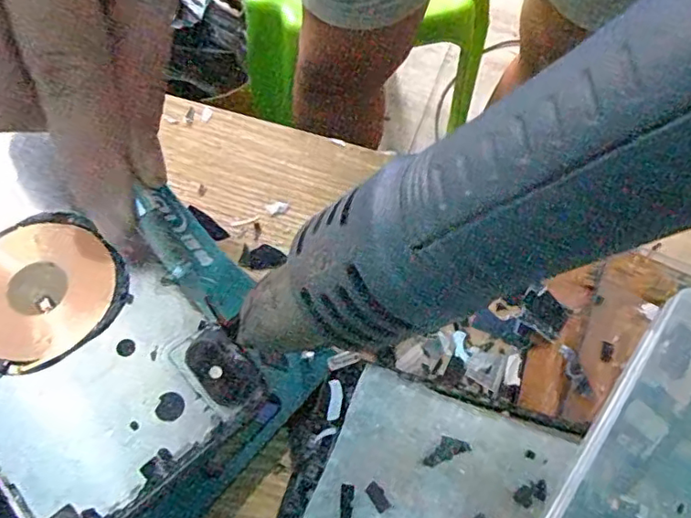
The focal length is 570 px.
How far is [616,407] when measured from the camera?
212 mm

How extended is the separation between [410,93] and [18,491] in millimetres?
1180

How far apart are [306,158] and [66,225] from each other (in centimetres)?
13.3

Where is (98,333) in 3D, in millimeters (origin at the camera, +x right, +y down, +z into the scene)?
(-79, 23, 188)

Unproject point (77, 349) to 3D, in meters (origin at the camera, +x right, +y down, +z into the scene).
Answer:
(-0.084, 0.028, 0.185)

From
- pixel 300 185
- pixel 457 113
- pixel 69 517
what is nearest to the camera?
pixel 69 517

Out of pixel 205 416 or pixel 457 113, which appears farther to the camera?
pixel 457 113

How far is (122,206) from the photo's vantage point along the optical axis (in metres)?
0.180

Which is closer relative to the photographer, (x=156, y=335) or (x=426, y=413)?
(x=156, y=335)

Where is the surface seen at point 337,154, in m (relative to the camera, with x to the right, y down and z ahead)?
(-0.004, -0.056, 0.303)

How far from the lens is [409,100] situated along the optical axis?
49.00 inches

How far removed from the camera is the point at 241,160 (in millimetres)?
297

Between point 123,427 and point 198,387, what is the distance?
2.4 cm

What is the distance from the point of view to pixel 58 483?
0.558ft

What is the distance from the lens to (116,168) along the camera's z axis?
17.6 centimetres

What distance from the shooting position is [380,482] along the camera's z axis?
20.2 cm

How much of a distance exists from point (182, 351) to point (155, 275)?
0.093 ft

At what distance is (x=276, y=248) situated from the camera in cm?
28.2

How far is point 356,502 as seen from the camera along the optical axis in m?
0.199

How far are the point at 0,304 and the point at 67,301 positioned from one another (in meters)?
0.020

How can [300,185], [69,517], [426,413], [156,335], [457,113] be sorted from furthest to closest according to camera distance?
[457,113], [300,185], [426,413], [156,335], [69,517]

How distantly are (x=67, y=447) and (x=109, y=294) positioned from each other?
48 millimetres

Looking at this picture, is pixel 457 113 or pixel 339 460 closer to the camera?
pixel 339 460
